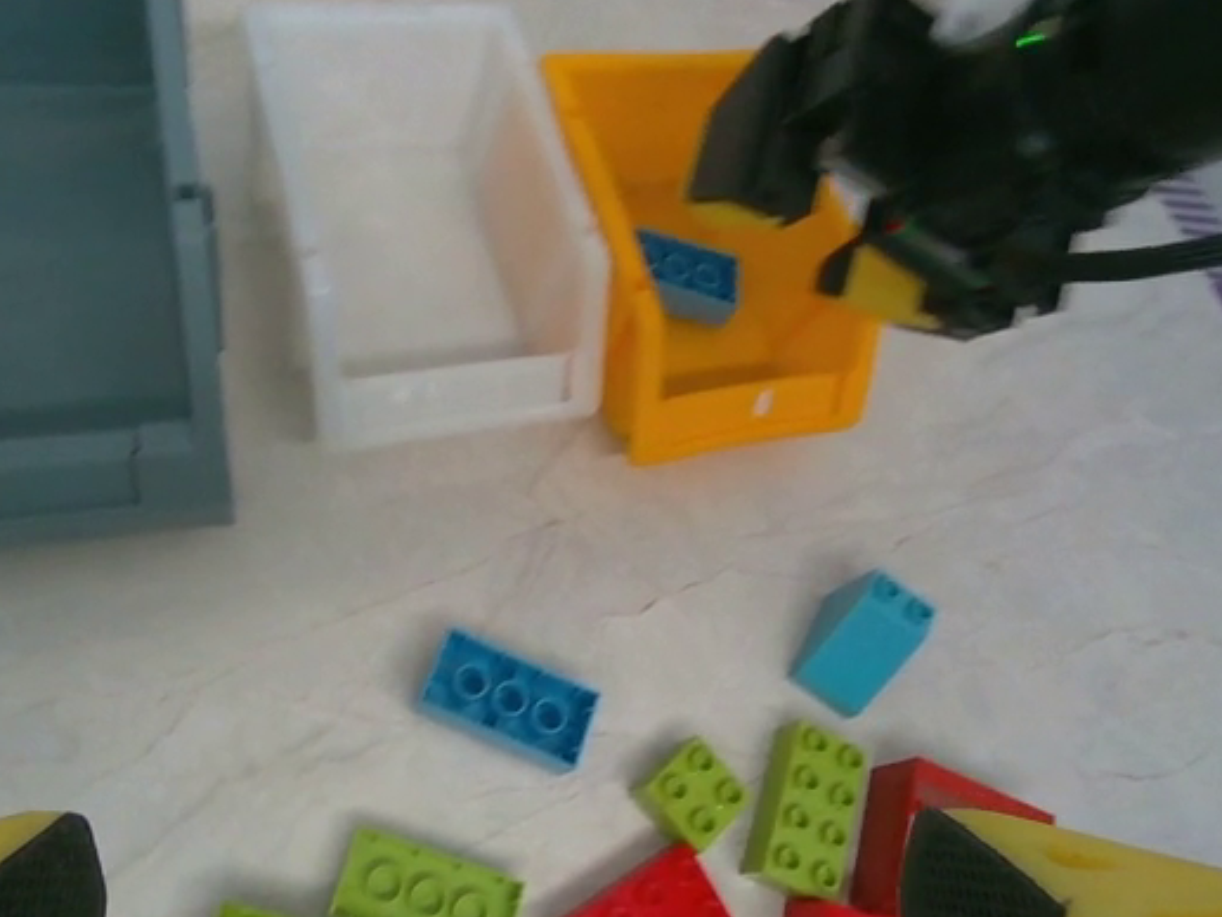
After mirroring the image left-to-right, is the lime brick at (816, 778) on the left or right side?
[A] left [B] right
A

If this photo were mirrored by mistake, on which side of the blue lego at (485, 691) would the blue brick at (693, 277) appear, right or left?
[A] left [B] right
A

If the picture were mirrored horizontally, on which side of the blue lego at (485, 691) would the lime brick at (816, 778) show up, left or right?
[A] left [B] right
A

